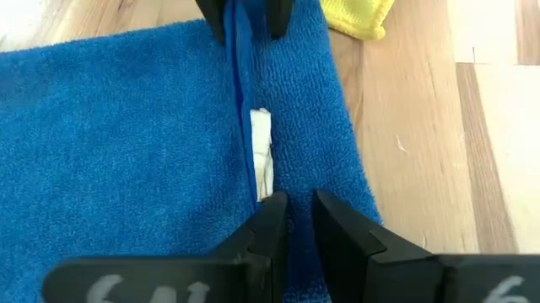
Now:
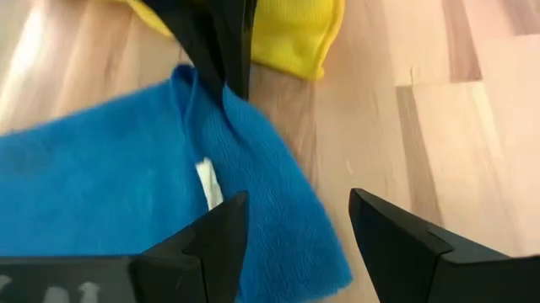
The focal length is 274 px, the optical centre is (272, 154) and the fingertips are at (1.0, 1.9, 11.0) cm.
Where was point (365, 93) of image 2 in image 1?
[422, 65]
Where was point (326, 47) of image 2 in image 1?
[384, 6]
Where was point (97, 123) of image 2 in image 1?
[107, 54]
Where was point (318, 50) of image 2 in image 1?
[377, 8]
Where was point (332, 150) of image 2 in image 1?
[381, 123]
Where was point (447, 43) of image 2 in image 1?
[516, 23]
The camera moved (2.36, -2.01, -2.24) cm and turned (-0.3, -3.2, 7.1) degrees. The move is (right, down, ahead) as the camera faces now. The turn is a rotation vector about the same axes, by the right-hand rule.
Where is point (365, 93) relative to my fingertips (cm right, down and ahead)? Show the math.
In image 1: (422, 65)
Lens distortion: small
With the camera's turn undone = (422, 65) rotated by (0.3, 3.2, -7.1) degrees = (430, 41)
Parallax in x = 430 − 365 = 65 px
Pixels from centre = 430 − 272 = 158 px
Depth = (focal length × move right − pixels from centre × move ahead) / parallax = (274 × 2.36 − 158 × (-2.24)) / 65 = (646.64 − (-353.92)) / 65 = 1000.56 / 65 = 15.4 cm
Right of the camera = (x − centre x) × depth / focal length = (365 − 272) × 15.4 / 274 = 5.2 cm
Down from the camera = (y − centre y) × depth / focal length = (93 − 154) × 15.4 / 274 = -3.4 cm
Offset = (right, down, depth) − fingertips = (5.2, -3.4, 15.4) − (1.0, 1.9, 11.0) = (4.2, -5.3, 4.4) cm
Is that point where the fingertips would close? no
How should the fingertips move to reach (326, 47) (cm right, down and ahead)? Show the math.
In image 1: (384, 6)
Lens distortion: small
With the camera's turn undone = (384, 6) rotated by (0.3, 3.2, -7.1) degrees = (383, -13)
Parallax in y = -13 − 47 = -60 px
Pixels from centre = -13 − 154 = -167 px
Depth = (focal length × move down − pixels from centre × move ahead) / parallax = (274 × (-2.01) − (-167) × (-2.24)) / (-60) = (-550.74 − 374.08) / (-60) = -924.82 / (-60) = 15.4 cm
Right of the camera = (x − centre x) × depth / focal length = (326 − 272) × 15.4 / 274 = 3.0 cm
Down from the camera = (y − centre y) × depth / focal length = (47 − 154) × 15.4 / 274 = -6.0 cm
Offset = (right, down, depth) − fingertips = (3.0, -6.0, 15.4) − (1.0, 1.9, 11.0) = (2.0, -7.9, 4.4) cm
Is that point where the fingertips would close? no
